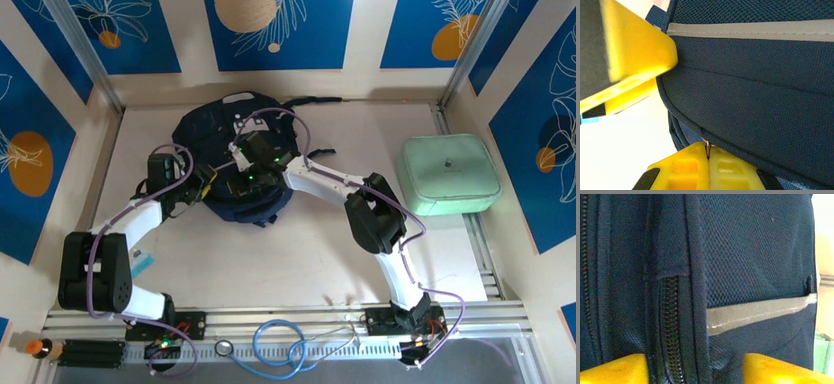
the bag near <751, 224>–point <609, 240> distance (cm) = 7.5
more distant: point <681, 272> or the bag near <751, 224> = bag near <751, 224>
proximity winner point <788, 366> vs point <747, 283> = point <788, 366>
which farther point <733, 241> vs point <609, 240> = point <733, 241>
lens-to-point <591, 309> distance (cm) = 9.2
